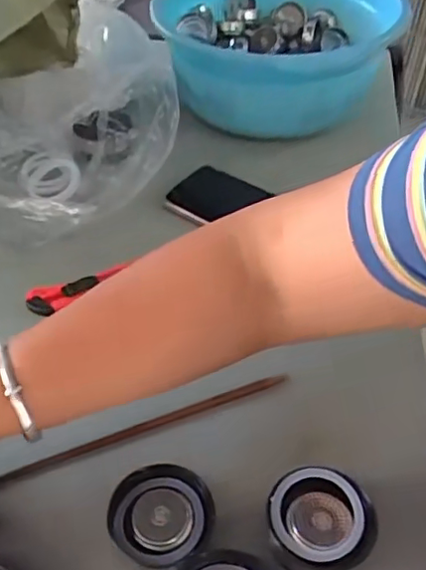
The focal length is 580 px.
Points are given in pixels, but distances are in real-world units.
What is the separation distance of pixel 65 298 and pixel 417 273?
30.7 centimetres

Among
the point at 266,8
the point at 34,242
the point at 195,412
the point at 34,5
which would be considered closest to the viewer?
the point at 195,412

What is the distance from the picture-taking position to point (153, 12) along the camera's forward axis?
692 millimetres

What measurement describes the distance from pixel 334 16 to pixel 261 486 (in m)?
0.637

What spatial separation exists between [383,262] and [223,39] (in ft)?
1.782

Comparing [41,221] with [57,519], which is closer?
[57,519]

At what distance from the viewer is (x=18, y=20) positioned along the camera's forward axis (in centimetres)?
51.1

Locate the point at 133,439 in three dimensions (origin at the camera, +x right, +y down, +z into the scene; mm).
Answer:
(-60, 117, 432)

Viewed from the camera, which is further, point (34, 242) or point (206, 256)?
point (34, 242)

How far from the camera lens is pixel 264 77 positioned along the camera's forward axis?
622mm

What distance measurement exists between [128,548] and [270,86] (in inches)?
18.76

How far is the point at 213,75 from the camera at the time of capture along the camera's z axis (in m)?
0.618

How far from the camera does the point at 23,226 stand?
1.945 feet

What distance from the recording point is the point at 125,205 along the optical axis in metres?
0.589

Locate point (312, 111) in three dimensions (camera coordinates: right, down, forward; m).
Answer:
(0.108, -0.187, 0.669)

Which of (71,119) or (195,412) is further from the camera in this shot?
(71,119)

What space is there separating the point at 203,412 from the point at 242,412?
3.1 centimetres

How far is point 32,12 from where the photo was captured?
0.511 metres

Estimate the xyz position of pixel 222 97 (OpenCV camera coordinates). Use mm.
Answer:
(10, -196, 643)

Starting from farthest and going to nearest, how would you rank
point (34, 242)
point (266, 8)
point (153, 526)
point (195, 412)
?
point (266, 8), point (34, 242), point (195, 412), point (153, 526)

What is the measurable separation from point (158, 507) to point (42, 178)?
41.3cm

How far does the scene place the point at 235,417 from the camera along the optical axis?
450 millimetres

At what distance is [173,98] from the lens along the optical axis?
1.849 ft
